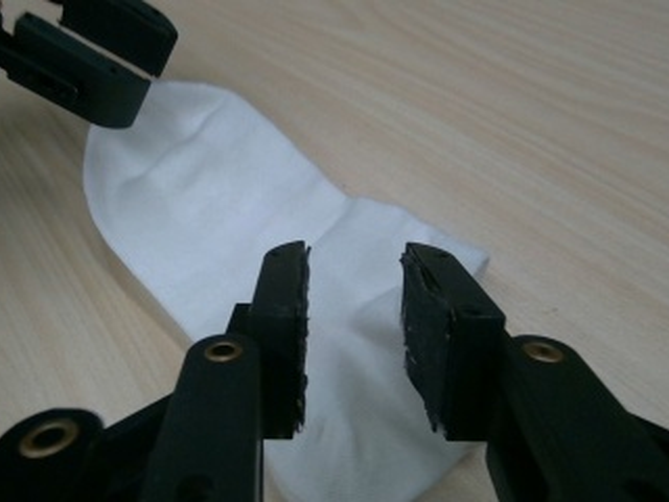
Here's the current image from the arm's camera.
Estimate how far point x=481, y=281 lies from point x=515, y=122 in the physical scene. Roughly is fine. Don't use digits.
eight centimetres
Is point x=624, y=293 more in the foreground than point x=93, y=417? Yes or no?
no
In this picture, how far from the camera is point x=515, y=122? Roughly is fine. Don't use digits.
twenty centimetres
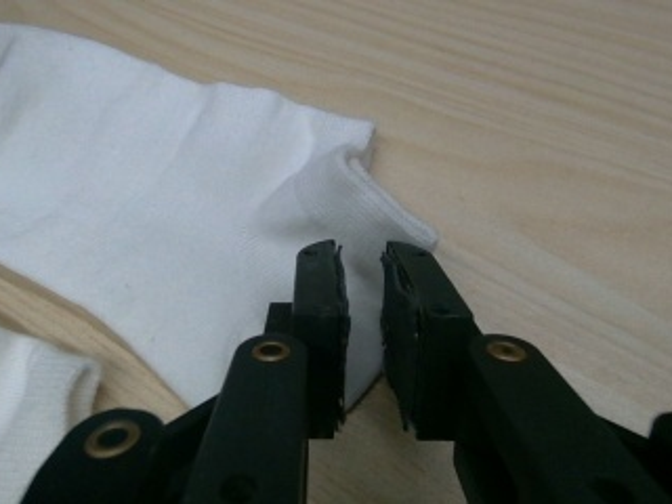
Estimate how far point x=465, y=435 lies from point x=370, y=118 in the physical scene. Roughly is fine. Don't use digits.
eleven centimetres
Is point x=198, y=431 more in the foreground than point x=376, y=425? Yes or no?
yes
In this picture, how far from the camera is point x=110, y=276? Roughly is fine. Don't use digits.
ten centimetres
